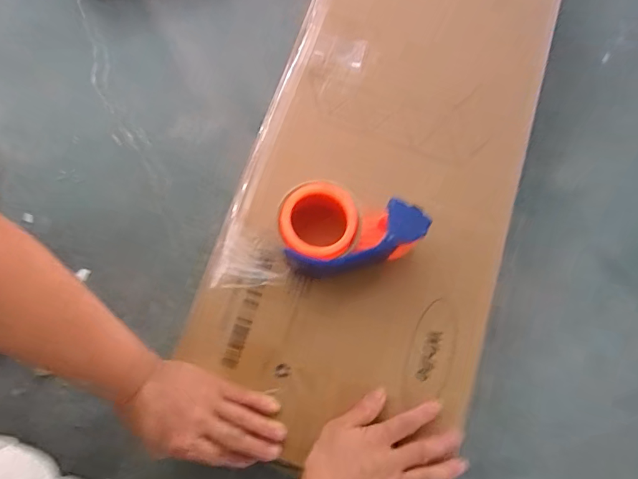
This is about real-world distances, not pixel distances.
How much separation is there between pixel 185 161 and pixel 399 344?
0.368 metres

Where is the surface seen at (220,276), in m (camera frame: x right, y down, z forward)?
(-0.103, 0.039, 0.453)

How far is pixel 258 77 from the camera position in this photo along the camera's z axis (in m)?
0.619

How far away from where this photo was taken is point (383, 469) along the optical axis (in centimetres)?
37.7

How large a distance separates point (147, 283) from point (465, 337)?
0.380 meters

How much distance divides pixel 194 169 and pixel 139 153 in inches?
3.12

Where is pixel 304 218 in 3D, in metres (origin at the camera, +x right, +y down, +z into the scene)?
(-0.015, -0.023, 0.468)

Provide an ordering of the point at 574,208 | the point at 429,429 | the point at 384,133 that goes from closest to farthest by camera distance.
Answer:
the point at 429,429, the point at 384,133, the point at 574,208

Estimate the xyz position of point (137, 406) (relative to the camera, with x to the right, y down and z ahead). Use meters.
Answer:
(-0.153, 0.140, 0.361)

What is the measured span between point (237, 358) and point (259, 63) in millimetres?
424

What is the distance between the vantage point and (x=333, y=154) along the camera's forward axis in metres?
0.495

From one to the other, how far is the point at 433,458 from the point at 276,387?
0.531ft

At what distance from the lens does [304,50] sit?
0.513m

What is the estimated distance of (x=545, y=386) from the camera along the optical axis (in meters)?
0.541

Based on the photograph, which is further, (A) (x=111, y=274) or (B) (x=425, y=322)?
(A) (x=111, y=274)

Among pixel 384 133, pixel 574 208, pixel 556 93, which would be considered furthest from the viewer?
pixel 556 93

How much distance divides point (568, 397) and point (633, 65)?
467mm

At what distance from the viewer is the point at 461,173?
1.573 feet

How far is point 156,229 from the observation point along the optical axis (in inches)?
21.55

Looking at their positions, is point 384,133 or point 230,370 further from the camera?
point 384,133

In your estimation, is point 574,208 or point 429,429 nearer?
point 429,429

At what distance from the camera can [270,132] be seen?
0.497 m

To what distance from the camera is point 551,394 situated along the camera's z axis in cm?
53.6
